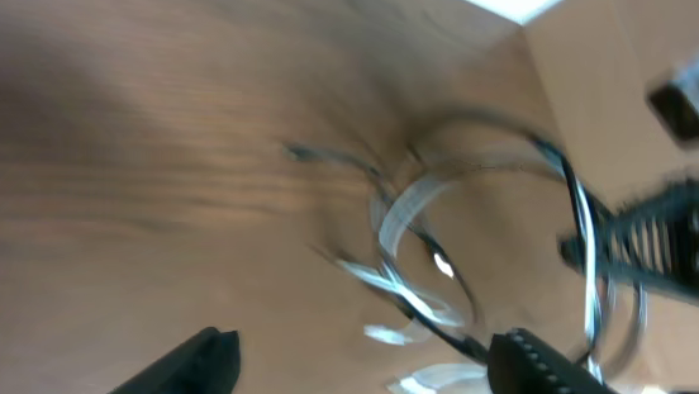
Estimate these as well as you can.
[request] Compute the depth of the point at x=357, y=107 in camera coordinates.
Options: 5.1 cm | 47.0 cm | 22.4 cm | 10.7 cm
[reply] 47.0 cm
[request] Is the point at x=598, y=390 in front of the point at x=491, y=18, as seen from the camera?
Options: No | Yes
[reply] Yes
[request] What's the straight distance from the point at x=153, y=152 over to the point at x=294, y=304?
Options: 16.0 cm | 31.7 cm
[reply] 16.0 cm
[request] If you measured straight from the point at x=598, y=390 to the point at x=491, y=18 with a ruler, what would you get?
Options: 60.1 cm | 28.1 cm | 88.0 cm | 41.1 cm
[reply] 88.0 cm
